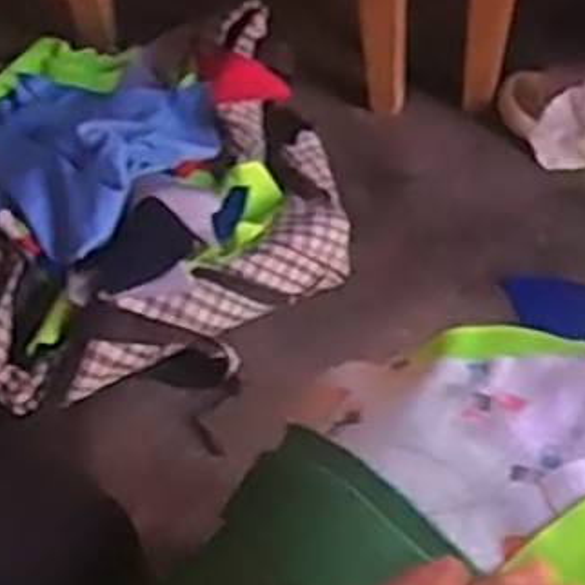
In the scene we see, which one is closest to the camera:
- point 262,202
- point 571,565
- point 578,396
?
point 571,565

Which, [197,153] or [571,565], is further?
[197,153]

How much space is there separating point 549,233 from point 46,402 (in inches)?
22.09

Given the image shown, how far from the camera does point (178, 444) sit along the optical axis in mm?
1042

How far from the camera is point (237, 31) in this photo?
116.3 centimetres

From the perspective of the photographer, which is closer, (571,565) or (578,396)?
(571,565)

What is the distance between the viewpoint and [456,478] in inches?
19.29

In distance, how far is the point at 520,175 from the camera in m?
1.198

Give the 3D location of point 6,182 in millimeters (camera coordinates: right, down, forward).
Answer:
(-286, -109, 1105)

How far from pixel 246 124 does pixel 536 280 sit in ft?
1.161

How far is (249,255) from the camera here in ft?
3.462

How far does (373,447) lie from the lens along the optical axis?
20.08 inches

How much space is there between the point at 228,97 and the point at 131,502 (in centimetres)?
42.8

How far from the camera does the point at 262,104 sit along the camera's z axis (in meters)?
1.170

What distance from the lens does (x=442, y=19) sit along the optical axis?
1.153 metres

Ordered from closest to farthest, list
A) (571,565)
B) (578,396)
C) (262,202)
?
1. (571,565)
2. (578,396)
3. (262,202)

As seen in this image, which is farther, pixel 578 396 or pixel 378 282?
pixel 378 282

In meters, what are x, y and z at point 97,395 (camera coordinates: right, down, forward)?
(-0.187, 0.099, 1.040)

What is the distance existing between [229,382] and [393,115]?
15.46 inches

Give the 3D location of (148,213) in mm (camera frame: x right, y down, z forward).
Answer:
(-137, -75, 1036)

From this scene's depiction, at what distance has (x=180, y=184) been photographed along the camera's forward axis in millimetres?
1111

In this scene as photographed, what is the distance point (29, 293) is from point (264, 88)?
325 millimetres

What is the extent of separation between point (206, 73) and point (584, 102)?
1.340 ft
